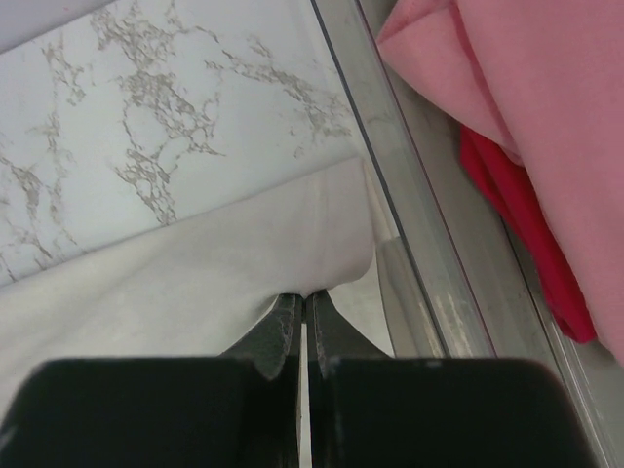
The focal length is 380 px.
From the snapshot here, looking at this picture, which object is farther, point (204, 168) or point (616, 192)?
point (204, 168)

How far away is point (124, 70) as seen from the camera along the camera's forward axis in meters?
0.225

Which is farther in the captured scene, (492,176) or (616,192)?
(492,176)

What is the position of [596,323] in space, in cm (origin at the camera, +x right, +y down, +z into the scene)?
(11.7, 3.6, 15.4)

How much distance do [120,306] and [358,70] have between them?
19.1cm

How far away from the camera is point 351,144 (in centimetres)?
20.7

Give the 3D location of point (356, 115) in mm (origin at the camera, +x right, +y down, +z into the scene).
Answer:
(25, -65, 206)

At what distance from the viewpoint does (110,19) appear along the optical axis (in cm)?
22.6

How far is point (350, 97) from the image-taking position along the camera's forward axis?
8.13 inches

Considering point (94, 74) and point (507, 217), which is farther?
point (94, 74)

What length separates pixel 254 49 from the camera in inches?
8.42

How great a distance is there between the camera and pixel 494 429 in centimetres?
3.0

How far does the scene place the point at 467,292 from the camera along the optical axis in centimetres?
19.7

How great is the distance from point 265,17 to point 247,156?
0.079 meters

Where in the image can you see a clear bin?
(439, 282)

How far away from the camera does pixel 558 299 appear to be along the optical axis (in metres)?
0.167

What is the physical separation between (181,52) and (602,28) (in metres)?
0.201

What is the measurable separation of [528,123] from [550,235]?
0.049m
